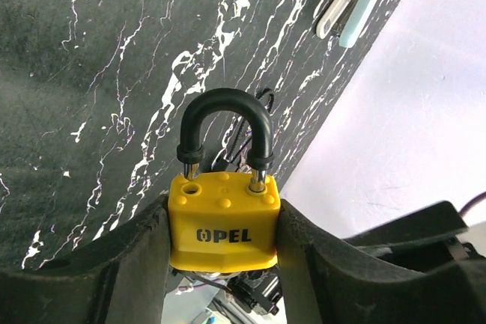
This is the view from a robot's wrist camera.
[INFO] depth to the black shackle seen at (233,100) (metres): 0.107
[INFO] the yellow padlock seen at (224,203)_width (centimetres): 4.2
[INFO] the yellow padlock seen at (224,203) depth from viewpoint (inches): 4.8
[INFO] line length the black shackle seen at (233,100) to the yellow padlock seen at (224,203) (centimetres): 3.9
